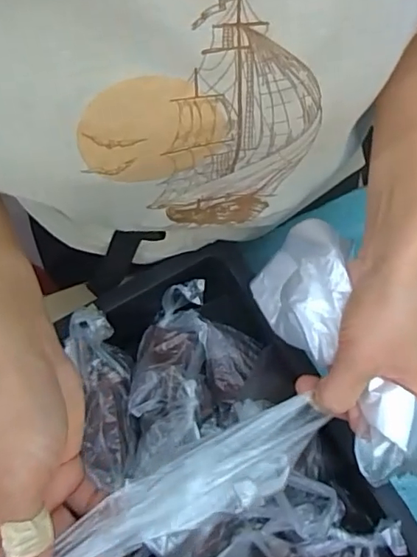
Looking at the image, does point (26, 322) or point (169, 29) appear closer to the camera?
point (169, 29)

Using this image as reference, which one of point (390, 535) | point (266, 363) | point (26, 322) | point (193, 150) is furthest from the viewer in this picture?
point (266, 363)

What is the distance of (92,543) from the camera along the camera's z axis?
0.267m

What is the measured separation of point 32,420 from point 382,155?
0.251 meters

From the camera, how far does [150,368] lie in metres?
0.468

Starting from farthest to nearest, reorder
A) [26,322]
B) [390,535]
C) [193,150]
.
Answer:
[390,535], [26,322], [193,150]

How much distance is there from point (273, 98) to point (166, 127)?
0.051 metres

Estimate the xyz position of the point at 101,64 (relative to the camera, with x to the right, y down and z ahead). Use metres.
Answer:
(-0.042, -0.085, 0.209)

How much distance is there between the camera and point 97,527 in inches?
10.66

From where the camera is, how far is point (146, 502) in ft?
0.905

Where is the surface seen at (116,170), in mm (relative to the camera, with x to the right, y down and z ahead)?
(-45, -53, 260)

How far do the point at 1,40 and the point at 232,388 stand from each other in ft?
1.093

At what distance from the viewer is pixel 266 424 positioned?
30.4cm

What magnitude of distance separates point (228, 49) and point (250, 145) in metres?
0.061

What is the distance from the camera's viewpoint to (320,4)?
0.200 metres

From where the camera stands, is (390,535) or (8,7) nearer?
(8,7)

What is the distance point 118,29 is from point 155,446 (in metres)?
0.328

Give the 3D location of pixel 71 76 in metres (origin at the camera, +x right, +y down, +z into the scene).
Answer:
(-0.054, -0.081, 0.212)

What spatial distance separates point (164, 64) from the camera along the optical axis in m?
0.214

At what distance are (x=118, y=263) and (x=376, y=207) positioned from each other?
0.799 ft

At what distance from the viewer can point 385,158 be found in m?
0.320

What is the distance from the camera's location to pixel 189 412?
0.439 metres

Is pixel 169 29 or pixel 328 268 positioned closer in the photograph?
pixel 169 29
